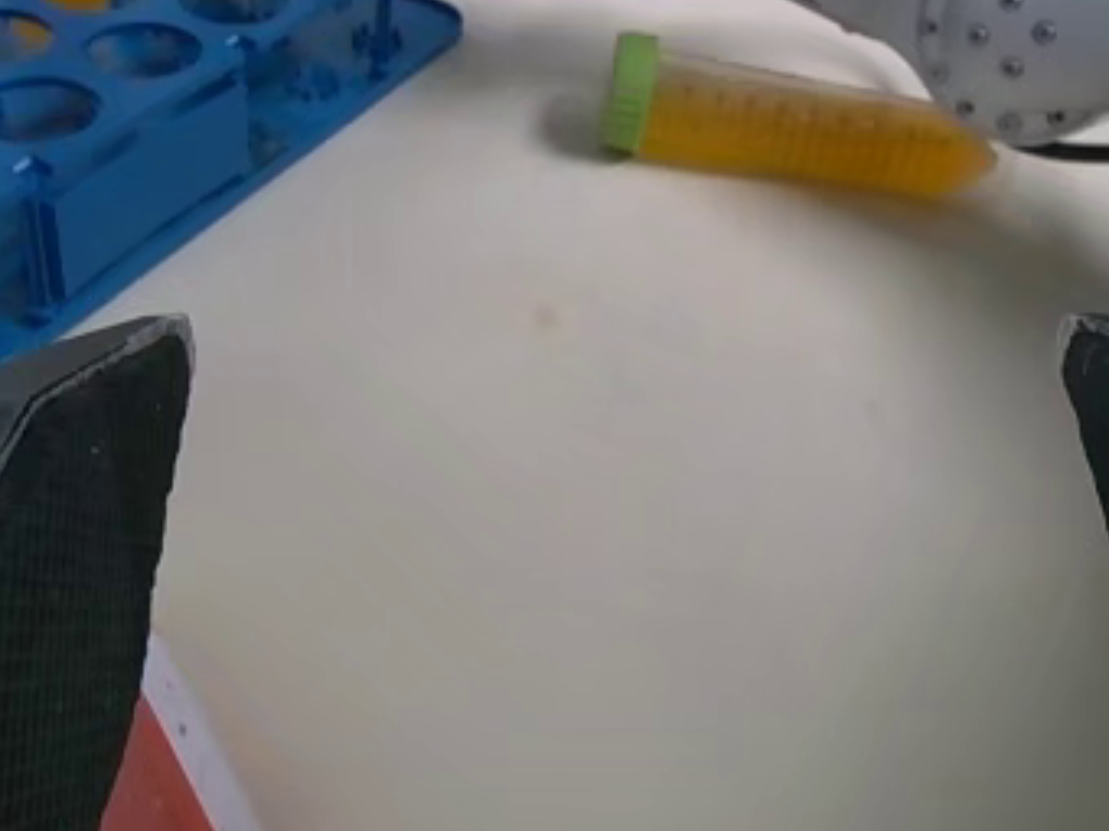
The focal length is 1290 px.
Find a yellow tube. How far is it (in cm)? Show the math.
Location: (686, 112)
Edge pixels: (609, 87), (980, 178)
Apparent span = √((980 - 609)² + (178 - 87)²) = 382 px
Physical span ≈ 11.2 cm
Distance = focal length · physical span / apparent span = 1290 · 11.2 / 382 = 37.8 cm
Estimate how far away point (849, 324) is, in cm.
32.0
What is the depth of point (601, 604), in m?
0.241
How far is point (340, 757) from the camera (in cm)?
21.1
